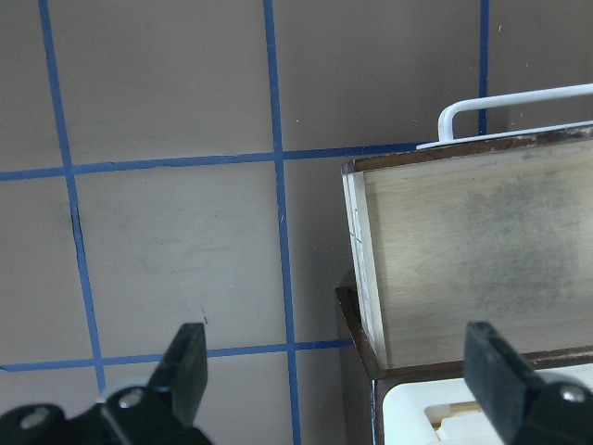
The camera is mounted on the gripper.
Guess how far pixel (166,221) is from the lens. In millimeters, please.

505

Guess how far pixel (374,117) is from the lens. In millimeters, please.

497

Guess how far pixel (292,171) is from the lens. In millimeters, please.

503

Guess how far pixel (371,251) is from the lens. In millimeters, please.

375

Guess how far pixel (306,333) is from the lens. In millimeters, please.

538

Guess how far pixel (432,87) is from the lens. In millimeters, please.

494

